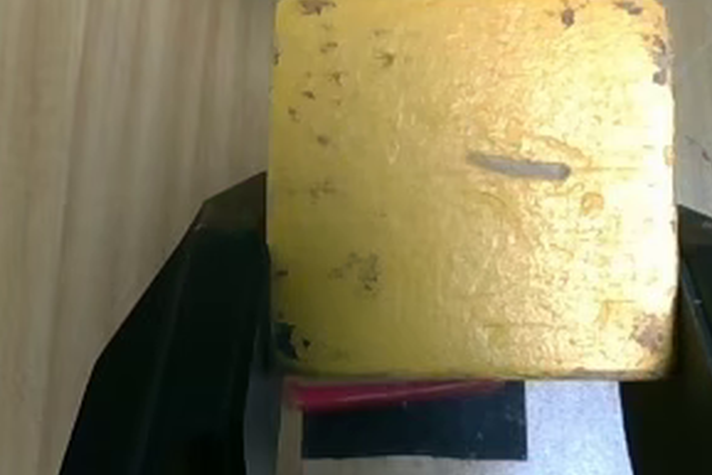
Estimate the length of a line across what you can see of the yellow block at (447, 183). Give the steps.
Real size ≈ 4.2 cm
Edge pixels: (269, 183), (671, 183)
Apparent size = 671 - 269 = 402 px
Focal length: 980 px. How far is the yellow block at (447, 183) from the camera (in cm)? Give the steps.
Distance from the camera = focal length × real size / apparent size = 980 × 4.2 / 402 = 10.2 cm
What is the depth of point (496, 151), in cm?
10.3
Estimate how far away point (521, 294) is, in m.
0.10
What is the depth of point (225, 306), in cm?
9.4
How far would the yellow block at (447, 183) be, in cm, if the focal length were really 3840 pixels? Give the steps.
Distance from the camera = focal length × real size / apparent size = 3840 × 4.2 / 402 = 40.1 cm
